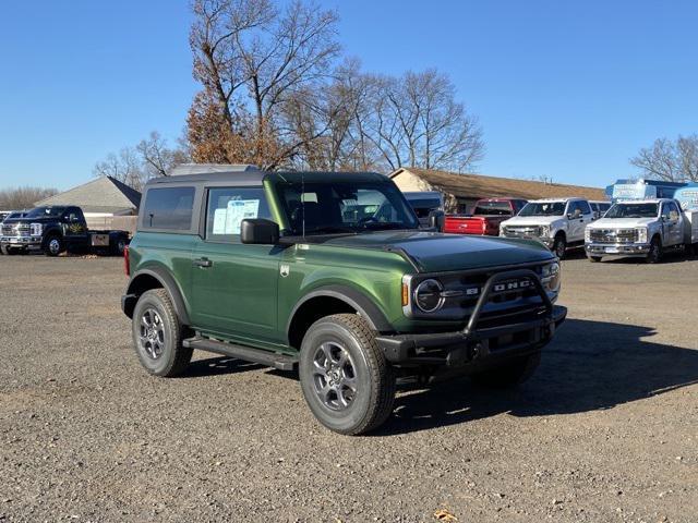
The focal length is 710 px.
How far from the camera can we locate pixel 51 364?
7715mm

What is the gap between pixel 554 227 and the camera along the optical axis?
2305 cm

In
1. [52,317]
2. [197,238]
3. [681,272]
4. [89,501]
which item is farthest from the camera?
[681,272]

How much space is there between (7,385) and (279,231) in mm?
3207

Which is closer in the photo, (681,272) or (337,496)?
(337,496)

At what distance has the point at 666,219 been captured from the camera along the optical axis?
22.0 m

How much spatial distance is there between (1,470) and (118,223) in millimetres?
41246

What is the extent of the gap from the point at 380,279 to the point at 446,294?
477mm

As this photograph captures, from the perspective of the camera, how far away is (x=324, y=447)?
5023 mm

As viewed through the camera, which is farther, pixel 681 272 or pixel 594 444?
pixel 681 272

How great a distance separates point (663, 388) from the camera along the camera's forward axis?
645cm

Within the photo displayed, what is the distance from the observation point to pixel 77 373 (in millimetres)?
7293

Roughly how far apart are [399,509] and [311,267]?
211 centimetres

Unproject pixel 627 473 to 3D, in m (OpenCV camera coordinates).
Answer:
(1.74, 1.33, 4.46)

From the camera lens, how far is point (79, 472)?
15.0ft

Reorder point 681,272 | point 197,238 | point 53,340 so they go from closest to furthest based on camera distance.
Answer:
point 197,238 → point 53,340 → point 681,272

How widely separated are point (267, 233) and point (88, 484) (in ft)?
7.29

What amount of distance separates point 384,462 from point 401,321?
3.10 feet

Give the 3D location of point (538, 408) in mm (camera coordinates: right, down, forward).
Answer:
(1562, 1211, 5887)

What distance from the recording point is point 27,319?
10961 mm

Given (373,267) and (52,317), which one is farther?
(52,317)

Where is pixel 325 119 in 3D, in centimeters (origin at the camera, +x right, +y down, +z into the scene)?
(-143, -865, 4338)

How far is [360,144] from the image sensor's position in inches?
2672
